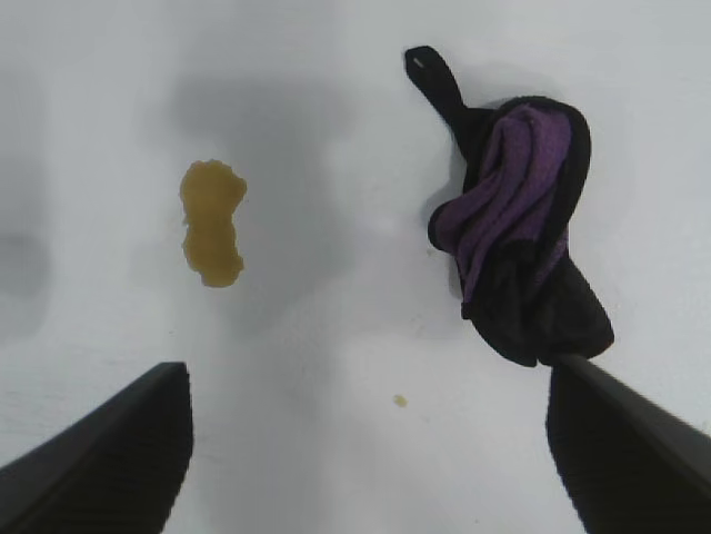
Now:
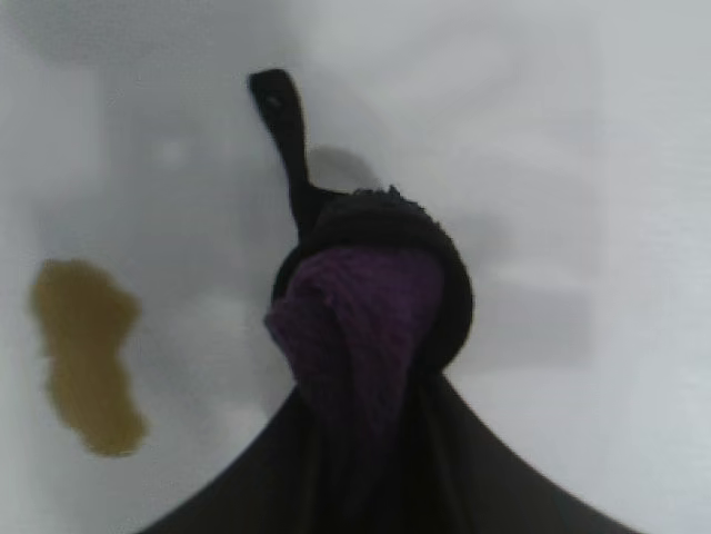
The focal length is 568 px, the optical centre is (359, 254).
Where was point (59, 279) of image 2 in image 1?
[199, 173]
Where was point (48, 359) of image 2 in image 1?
[187, 226]
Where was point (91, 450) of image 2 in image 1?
[205, 283]
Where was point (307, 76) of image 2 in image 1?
[351, 42]
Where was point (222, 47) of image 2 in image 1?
[304, 28]
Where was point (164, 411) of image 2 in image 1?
[256, 254]
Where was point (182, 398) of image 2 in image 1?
[268, 246]
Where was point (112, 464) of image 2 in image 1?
[222, 292]
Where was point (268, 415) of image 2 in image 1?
[320, 253]
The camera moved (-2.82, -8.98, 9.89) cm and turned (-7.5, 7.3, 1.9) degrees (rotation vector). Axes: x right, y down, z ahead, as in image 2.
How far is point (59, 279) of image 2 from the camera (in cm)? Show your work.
Same point in image 1: (199, 173)
Lens distortion: small
Without the rotation = (199, 173) rotated by (7.5, -7.3, -1.9) degrees = (107, 96)
Parallax in y = 96 - 279 = -183 px
Pixels from centre = 96 - 254 = -158 px
Depth = (focal length * move down - pixels from centre * move ahead) / parallax = (568 * (-8.98) - (-158) * 9.89) / (-183) = (-5100.64 - (-1562.62)) / (-183) = -3538.02 / (-183) = 19.3 cm
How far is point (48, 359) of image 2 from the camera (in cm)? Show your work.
Same point in image 1: (187, 226)
Lens distortion: small
Without the rotation = (187, 226) rotated by (7.5, -7.3, -1.9) degrees = (99, 155)
Parallax in y = 155 - 359 = -204 px
Pixels from centre = 155 - 254 = -99 px
Depth = (focal length * move down - pixels from centre * move ahead) / parallax = (568 * (-8.98) - (-99) * 9.89) / (-204) = (-5100.64 - (-979.11)) / (-204) = -4121.53 / (-204) = 20.2 cm
